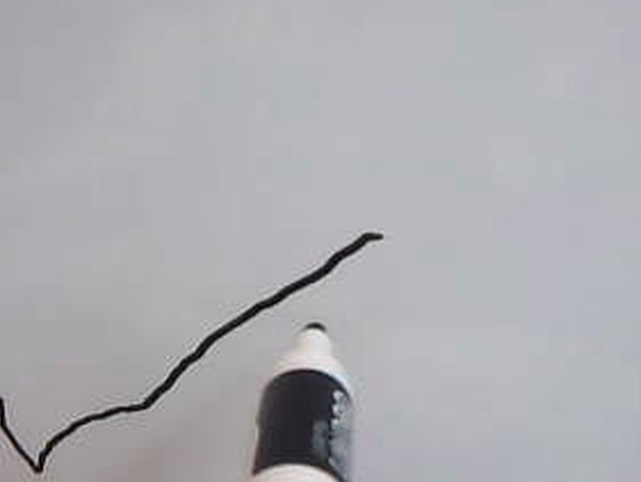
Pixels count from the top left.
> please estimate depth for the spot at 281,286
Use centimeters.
27.4 cm.
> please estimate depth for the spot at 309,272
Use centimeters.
27.1 cm.
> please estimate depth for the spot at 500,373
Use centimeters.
25.9 cm.
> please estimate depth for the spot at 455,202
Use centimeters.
25.3 cm.
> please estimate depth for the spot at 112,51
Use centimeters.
27.5 cm.
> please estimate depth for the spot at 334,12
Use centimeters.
25.2 cm.
